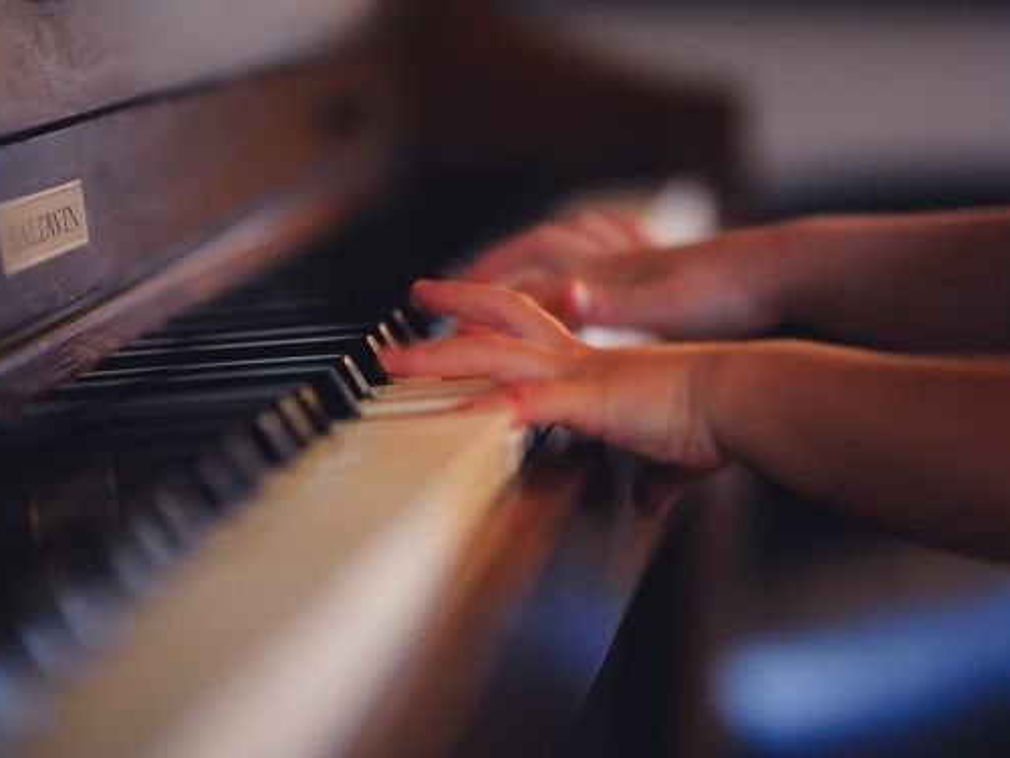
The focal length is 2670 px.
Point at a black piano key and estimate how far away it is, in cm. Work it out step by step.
Pixel: (301, 361)
Edges: (87, 373), (382, 369)
Size in the image = √((382 - 87)² + (373 - 369)²) = 295 px
Real size ≈ 8.8 cm
Distance from the camera = focal length · real size / size in the image = 2670 · 8.8 / 295 = 79.6 cm
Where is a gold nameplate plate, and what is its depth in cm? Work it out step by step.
Pixel: (41, 226)
Edges: (1, 250), (81, 200)
Size in the image = √((81 - 1)² + (250 - 200)²) = 94 px
Real size ≈ 2.9 cm
Distance from the camera = focal length · real size / size in the image = 2670 · 2.9 / 94 = 82.4 cm
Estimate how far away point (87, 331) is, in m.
0.824
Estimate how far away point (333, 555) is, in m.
0.644
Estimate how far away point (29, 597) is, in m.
0.599
